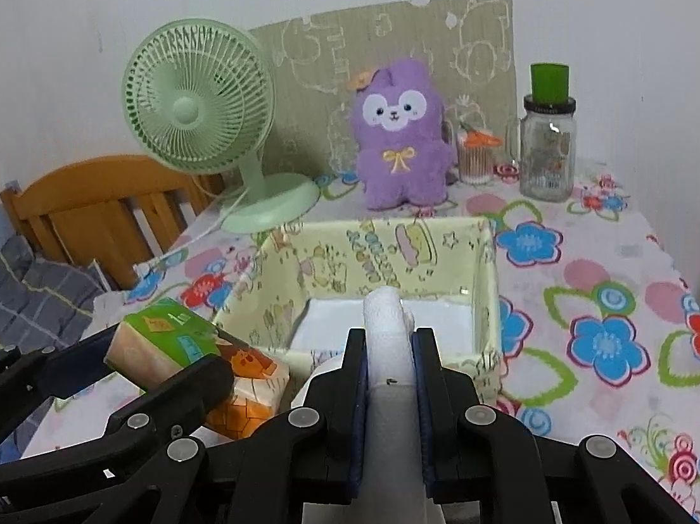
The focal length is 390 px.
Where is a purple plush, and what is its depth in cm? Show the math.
Position in the image: (403, 161)
Edges: (356, 140), (441, 129)
Apparent size = √((441 - 356)² + (140 - 129)²) = 86 px
Actual size ≈ 12.1 cm
Depth = focal length × actual size / apparent size = 390 × 12.1 / 86 = 54.9 cm
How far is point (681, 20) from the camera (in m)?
0.430
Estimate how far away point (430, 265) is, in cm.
34.7
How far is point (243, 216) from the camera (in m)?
0.565
